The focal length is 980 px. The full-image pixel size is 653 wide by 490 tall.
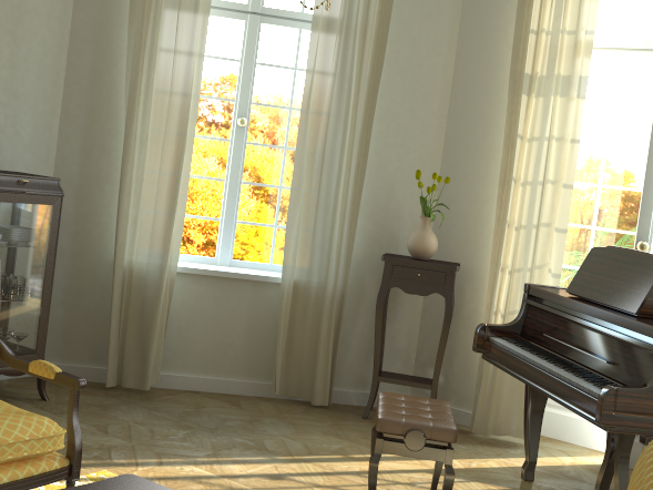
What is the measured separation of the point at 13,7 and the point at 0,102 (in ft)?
2.00

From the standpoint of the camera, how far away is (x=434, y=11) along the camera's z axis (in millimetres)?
6968

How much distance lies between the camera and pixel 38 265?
231 inches

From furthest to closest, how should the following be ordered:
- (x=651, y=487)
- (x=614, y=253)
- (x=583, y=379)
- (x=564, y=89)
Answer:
(x=564, y=89), (x=614, y=253), (x=583, y=379), (x=651, y=487)

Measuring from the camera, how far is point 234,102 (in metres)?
7.07

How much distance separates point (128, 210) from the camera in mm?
6510

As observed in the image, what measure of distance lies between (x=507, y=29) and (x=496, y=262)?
5.29 ft

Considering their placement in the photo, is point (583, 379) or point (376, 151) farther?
point (376, 151)

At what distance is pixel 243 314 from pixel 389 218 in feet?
4.08

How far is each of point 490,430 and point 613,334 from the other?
2375 millimetres

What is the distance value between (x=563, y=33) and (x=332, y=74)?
155 centimetres

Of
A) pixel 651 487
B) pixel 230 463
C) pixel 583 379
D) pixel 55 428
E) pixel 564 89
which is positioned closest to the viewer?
pixel 651 487

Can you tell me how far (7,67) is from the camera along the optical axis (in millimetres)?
6123

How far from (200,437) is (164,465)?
2.01 feet

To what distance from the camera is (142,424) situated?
5.85 m

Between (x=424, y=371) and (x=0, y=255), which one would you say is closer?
(x=0, y=255)

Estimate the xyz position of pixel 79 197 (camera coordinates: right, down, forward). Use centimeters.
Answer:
(-168, -32, 661)

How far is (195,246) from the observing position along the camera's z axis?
7113 mm

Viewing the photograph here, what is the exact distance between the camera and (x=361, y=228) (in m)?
7.01

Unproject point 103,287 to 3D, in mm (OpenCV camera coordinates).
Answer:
(-1529, 293, 6700)

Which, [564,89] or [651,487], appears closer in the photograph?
[651,487]

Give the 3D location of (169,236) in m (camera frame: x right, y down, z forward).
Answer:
(-1.04, -0.06, 6.48)

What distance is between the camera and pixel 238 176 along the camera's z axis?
7095 mm
